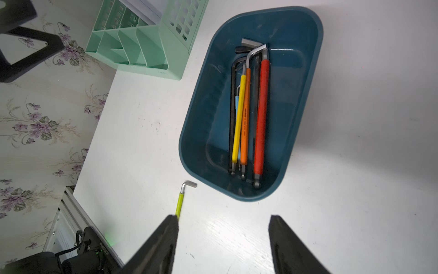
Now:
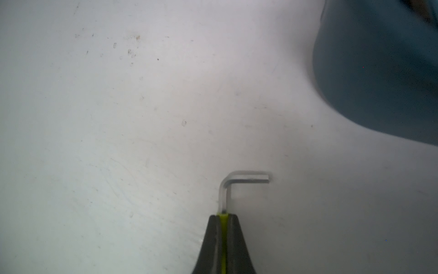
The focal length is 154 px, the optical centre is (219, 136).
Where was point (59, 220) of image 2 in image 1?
[138, 194]
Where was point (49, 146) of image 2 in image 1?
[136, 169]
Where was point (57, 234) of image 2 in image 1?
[138, 198]
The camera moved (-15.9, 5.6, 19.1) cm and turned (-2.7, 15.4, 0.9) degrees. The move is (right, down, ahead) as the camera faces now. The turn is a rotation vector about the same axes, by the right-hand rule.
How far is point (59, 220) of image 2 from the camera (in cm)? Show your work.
Same point in image 1: (138, 194)
Lens distortion: small, but non-square pixels can throw off triangulation
Depth ≈ 11.9 cm
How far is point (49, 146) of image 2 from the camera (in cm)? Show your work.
Same point in image 1: (136, 169)
Lens distortion: small
Without the rotation = (136, 169) rotated by (2.7, -15.4, -0.9) degrees = (74, 170)
Shift in x = 74 - 49 = 25 px
Pixels from centre = 74 - 219 = -145 px
Depth = (focal length * move right - pixels from centre * move ahead) / shift = (154 * (-15.9) - (-145) * 19.1) / 25 = (-2448.6 - (-2769.5)) / 25 = 320.9 / 25 = 12.8 cm
